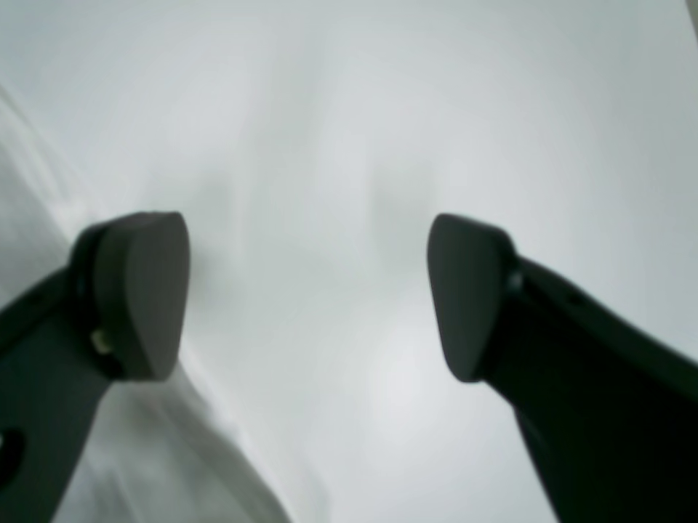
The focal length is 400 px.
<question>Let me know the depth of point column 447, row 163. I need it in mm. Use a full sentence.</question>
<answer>In camera coordinates, point column 447, row 163 has a depth of 294 millimetres.</answer>
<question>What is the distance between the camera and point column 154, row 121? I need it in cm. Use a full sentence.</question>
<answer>The range from the camera to point column 154, row 121 is 22.5 centimetres.</answer>
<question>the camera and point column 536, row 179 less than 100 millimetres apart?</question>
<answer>No.</answer>
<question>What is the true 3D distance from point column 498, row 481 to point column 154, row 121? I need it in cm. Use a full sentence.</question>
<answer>Taking depth into account, point column 498, row 481 and point column 154, row 121 are 30.6 centimetres apart.</answer>
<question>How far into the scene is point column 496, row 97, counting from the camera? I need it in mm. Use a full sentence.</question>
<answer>Point column 496, row 97 is at a depth of 317 millimetres.</answer>
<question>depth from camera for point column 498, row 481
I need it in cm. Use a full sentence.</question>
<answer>Along the camera's viewing axis, point column 498, row 481 is 26.1 centimetres out.</answer>
